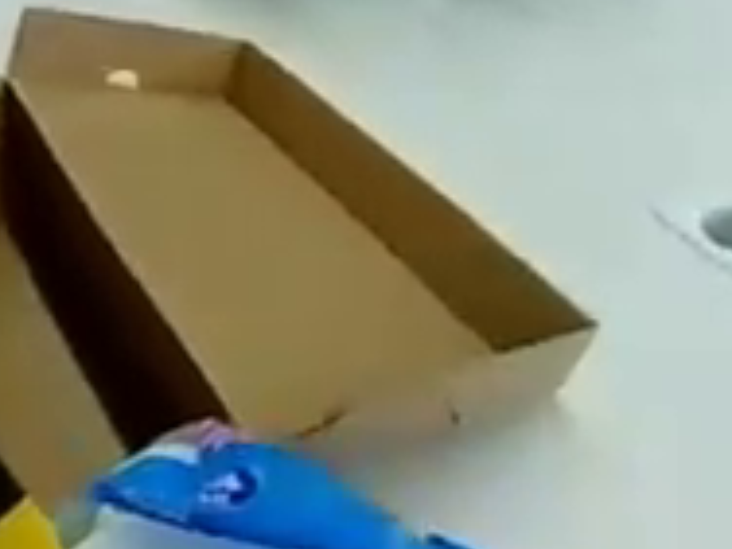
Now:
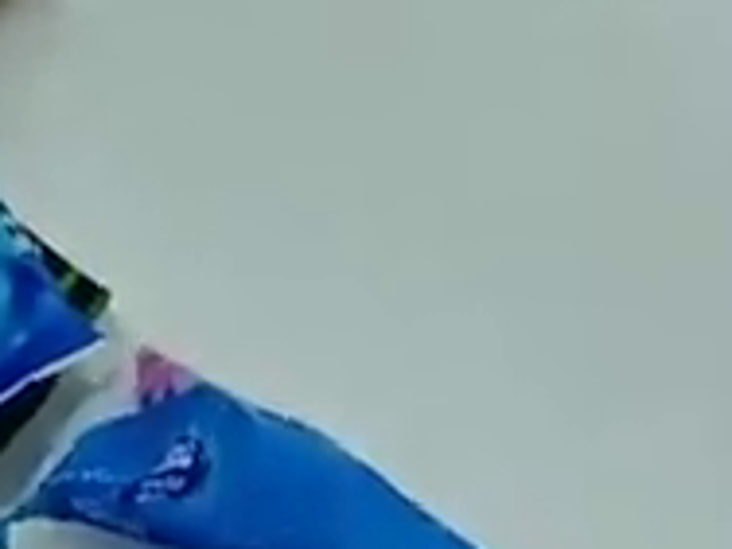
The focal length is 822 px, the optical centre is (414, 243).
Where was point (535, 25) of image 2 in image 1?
out of view
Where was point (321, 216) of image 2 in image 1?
out of view
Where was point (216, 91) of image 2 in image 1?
out of view
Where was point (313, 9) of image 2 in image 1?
out of view
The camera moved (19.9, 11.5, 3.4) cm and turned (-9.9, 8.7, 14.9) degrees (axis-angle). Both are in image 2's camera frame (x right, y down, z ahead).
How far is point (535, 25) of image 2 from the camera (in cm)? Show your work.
In image 1: out of view, so can't triangulate
Estimated depth: about 30.0 cm
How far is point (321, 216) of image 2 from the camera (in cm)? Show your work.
In image 1: out of view, so can't triangulate
Estimated depth: about 24.5 cm
